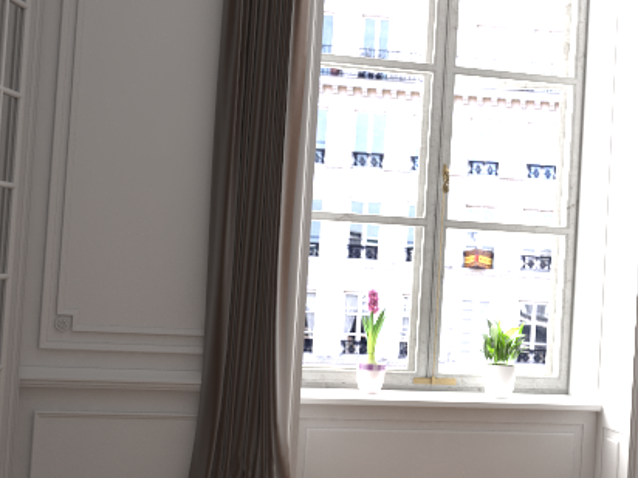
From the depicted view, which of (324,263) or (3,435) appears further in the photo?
(324,263)

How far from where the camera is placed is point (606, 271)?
6.29 m

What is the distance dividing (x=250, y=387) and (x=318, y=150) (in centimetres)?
397

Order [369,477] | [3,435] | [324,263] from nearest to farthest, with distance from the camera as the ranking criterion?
[3,435], [369,477], [324,263]

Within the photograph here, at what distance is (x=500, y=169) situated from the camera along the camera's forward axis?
9.44 metres

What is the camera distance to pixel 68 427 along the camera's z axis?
17.9ft

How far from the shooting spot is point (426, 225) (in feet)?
21.1

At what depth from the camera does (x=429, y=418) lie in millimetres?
6131

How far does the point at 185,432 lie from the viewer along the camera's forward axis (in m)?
5.55

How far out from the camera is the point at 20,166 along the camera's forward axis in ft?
17.2

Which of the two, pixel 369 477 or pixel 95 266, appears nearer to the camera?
pixel 95 266

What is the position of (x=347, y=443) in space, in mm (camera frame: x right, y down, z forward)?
(129, 896, 6050)

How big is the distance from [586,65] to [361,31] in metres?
2.96

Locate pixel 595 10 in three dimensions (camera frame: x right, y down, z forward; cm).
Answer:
(134, -111, 654)

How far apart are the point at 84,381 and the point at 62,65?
1.24m

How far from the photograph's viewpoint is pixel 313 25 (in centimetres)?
560

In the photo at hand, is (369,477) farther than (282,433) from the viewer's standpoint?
Yes

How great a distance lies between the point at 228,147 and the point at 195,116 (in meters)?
0.21

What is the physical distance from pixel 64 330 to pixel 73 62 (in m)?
1.05

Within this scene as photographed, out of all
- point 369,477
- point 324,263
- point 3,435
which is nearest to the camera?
point 3,435

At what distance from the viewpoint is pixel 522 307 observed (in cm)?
945

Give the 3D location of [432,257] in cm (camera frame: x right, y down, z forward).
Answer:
(54, 9, 645)

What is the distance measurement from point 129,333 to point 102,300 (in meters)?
0.16
